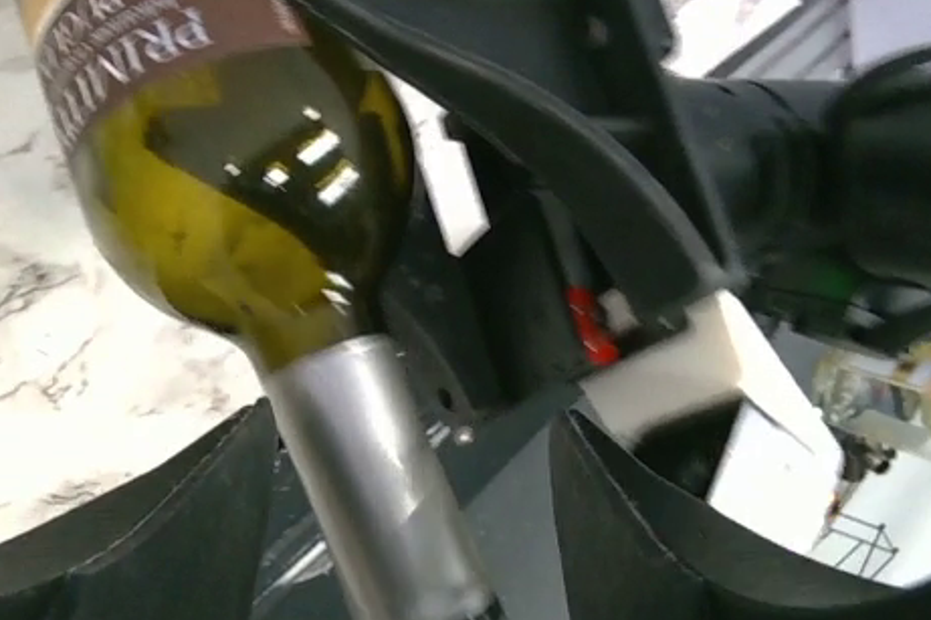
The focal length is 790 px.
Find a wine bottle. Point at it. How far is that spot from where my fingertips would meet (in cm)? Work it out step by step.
Where the fingertips would meet: at (411, 423), depth: about 14.9 cm
Wine bottle: at (241, 152), depth: about 14.6 cm
Forward = object depth - fingertip depth = 14.6 - 14.9 = -0.3 cm
Right of the fingertips: about -3.1 cm
Down from the fingertips: about -5.0 cm
Distance = sqrt(forward^2 + right^2 + down^2) = sqrt((-0.3)^2 + (-3.1)^2 + (-5.0)^2) = 5.9 cm
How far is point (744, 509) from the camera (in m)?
0.169
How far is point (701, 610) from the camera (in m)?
0.061
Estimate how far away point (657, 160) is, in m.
0.158
